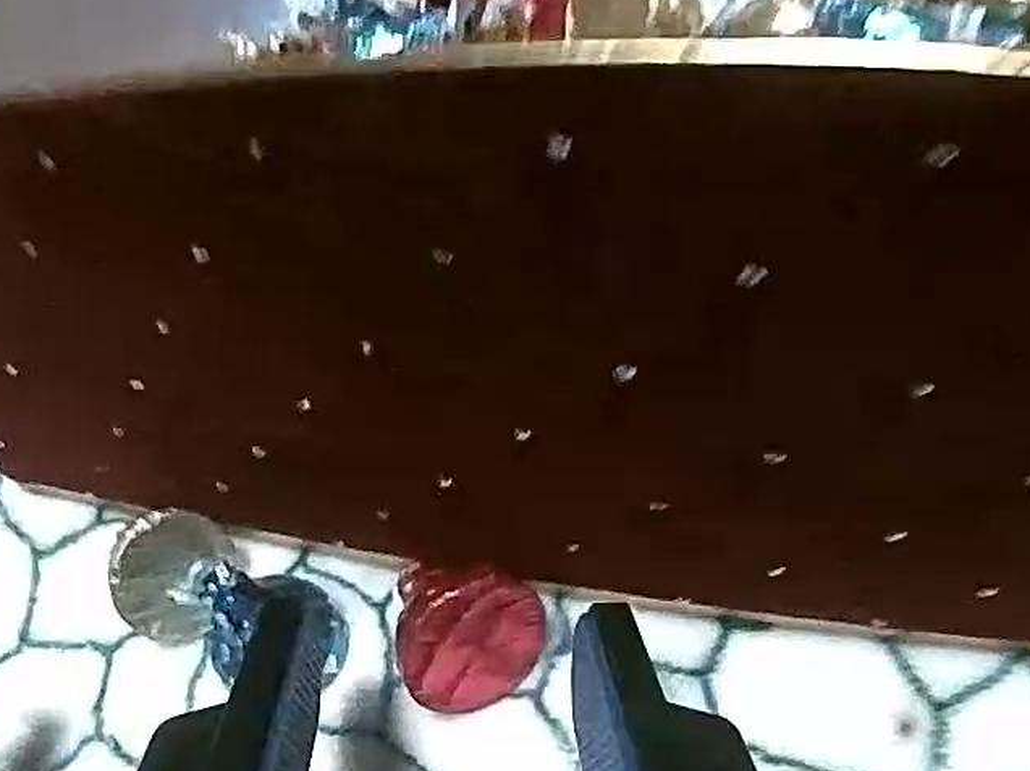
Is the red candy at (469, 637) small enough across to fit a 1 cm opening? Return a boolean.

false

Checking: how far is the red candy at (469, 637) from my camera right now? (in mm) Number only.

138

